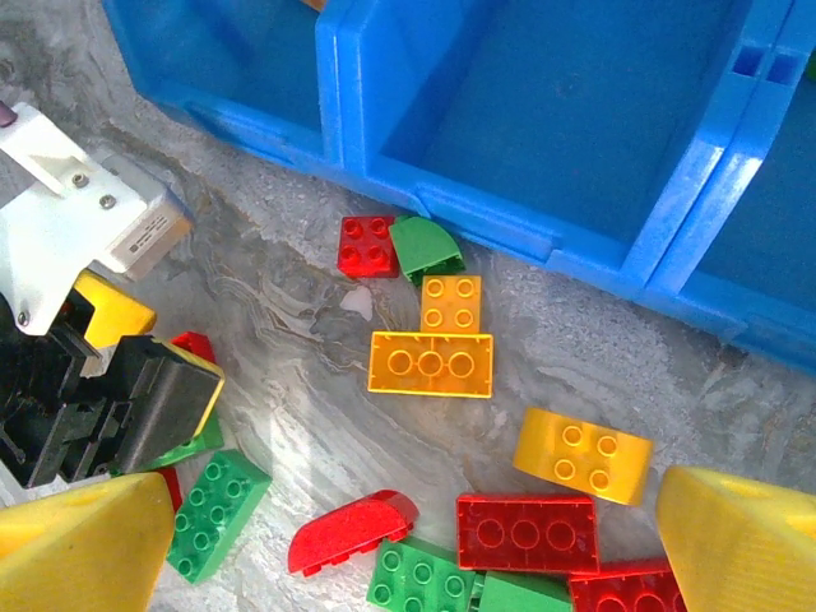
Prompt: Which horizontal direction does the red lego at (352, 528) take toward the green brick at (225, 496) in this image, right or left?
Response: left

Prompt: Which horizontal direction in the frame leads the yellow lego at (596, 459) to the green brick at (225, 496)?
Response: left

